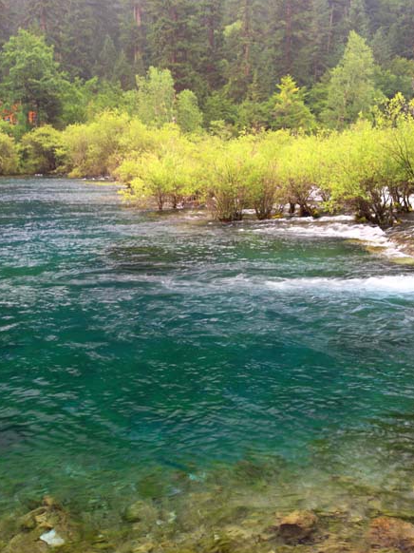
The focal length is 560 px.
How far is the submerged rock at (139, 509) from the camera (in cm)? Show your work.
Endpoints: (123, 512), (158, 512)
Actual size ≈ 36.1 cm
Apparent size = 158 − 123 = 35 px
Depth = focal length × actual size / apparent size = 560 × 36.1 / 35 = 577.6 cm
